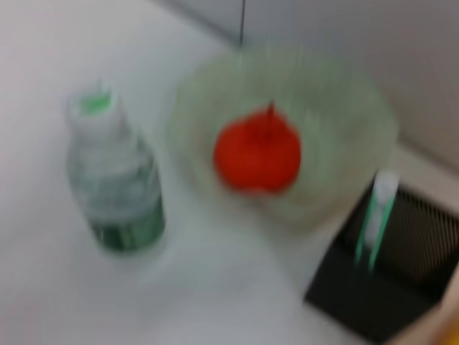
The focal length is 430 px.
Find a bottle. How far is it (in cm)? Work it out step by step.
Position in the image: (112, 169)
Edge pixels: (70, 185), (151, 154)
Span in pixels = √((151 - 70)² + (185 - 154)²) = 87 px
Real span ≈ 5.6 cm
Distance = focal length × real span / span in pixels = 430 × 5.6 / 87 = 27.7 cm
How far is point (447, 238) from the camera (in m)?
0.298
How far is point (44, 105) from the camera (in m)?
0.501
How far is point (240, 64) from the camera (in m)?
0.473
